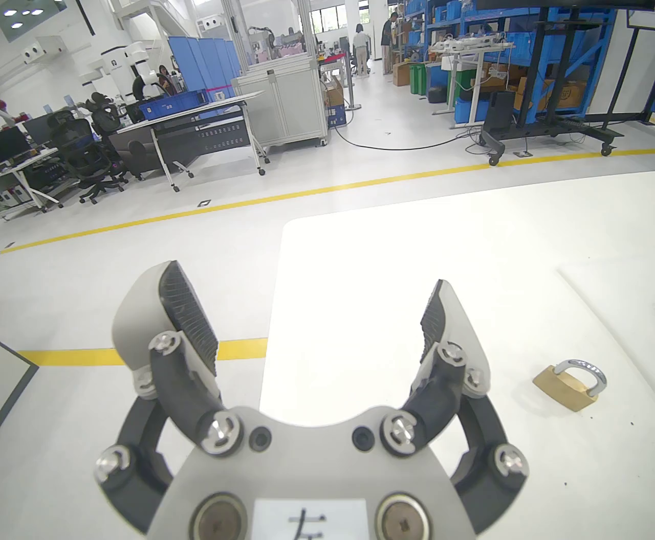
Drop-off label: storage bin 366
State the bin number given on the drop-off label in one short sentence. The drop-off label gives bin number 366.
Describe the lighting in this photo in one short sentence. The scene is brightly and fairly evenly lit.
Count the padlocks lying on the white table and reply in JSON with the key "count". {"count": 1}
Which is closer to where the photo was taken from, the spot at pixel 577,194 or the spot at pixel 549,498? Answer in a sentence. Between the spot at pixel 577,194 and the spot at pixel 549,498, the one closer to the camera is the spot at pixel 549,498.
From the camera's viewpoint, is the padlock at 568,385 closer in than the spot at pixel 259,328? Reply YES or NO. YES
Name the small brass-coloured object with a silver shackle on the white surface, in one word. Padlock
